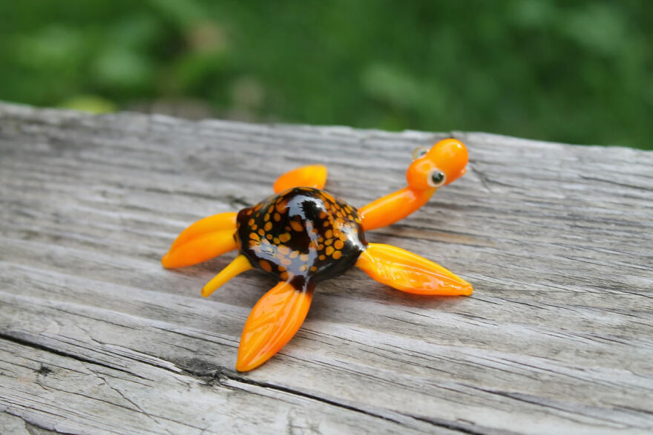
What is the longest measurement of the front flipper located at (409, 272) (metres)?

0.021

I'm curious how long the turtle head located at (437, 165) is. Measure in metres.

0.013

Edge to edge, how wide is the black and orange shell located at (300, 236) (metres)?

0.024

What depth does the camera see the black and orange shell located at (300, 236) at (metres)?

0.161

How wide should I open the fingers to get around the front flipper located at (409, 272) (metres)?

0.007

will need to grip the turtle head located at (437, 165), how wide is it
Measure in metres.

0.008

